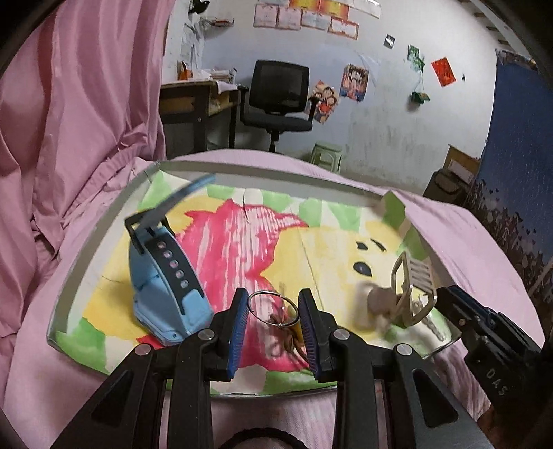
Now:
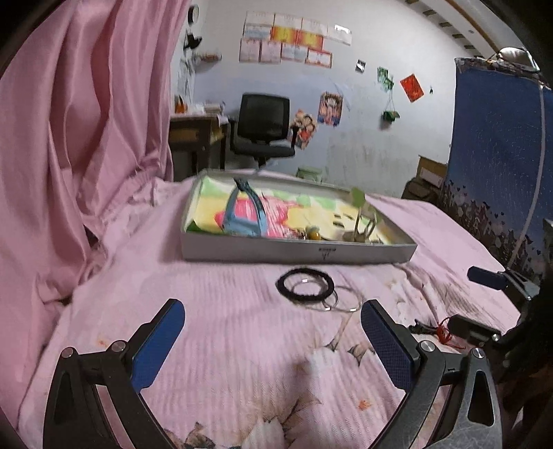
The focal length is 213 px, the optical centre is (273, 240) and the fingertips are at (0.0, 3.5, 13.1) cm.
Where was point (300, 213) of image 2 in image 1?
[300, 241]
